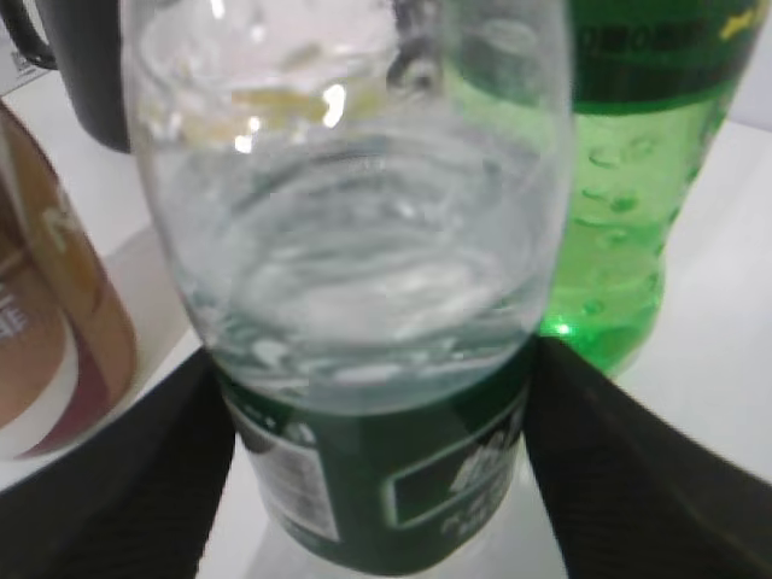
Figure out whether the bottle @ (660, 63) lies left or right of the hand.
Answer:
Right.
